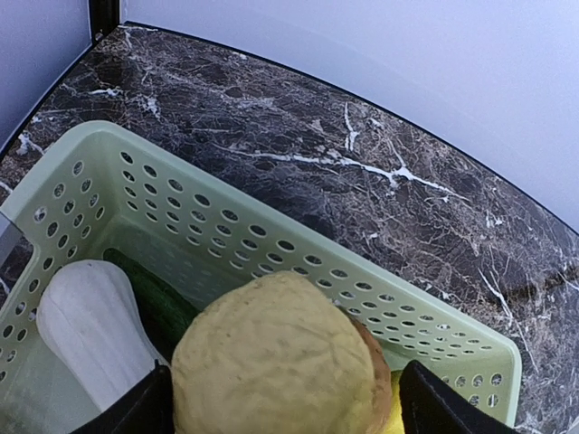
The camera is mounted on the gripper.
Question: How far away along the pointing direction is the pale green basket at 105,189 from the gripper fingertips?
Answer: approx. 8.9 cm

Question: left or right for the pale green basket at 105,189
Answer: left

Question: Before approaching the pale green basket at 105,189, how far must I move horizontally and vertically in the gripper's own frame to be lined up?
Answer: left: 10.5 cm / up: 3.7 cm

